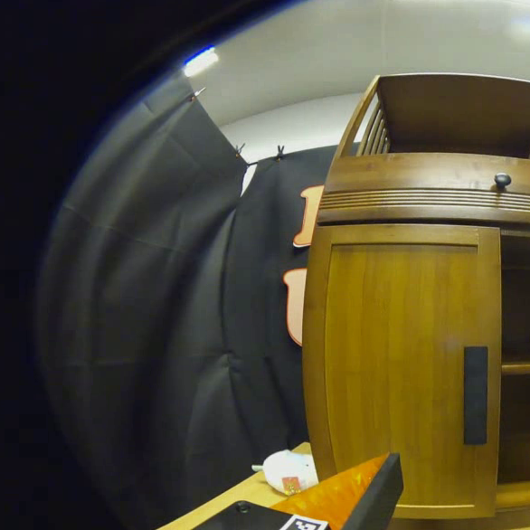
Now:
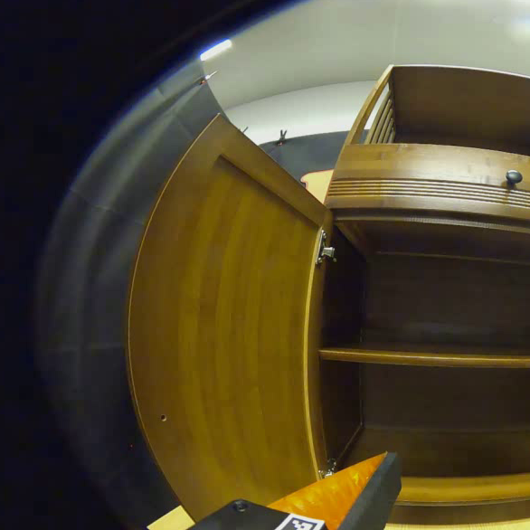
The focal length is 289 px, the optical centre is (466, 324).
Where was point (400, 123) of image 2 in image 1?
[393, 133]
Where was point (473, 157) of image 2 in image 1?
[461, 163]
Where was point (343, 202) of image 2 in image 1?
[334, 215]
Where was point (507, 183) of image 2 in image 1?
[497, 186]
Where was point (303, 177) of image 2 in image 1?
[302, 192]
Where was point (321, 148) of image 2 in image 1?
[319, 162]
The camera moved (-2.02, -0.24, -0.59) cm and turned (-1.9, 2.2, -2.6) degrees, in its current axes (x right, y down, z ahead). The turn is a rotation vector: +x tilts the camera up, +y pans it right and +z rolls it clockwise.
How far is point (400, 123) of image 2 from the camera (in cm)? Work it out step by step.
In image 1: (393, 133)
Lens distortion: too large to triangulate
Depth ≈ 71.7 cm
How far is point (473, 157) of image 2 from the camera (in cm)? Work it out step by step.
In image 1: (461, 163)
Lens distortion: too large to triangulate
Depth ≈ 41.1 cm
